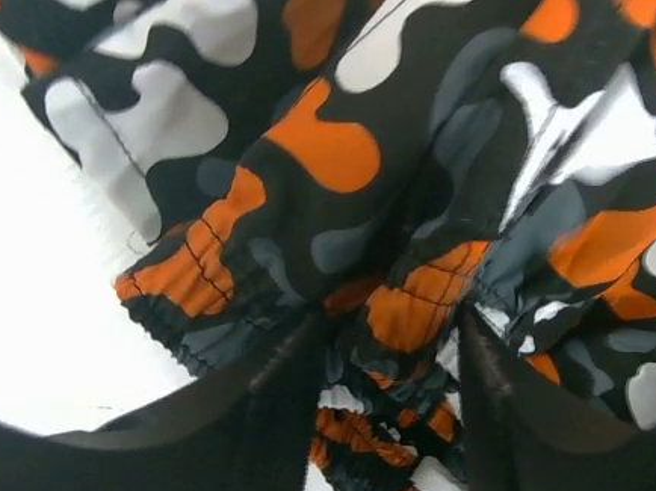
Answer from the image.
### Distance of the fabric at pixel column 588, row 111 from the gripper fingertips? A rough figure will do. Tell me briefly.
Approximately 3 inches.

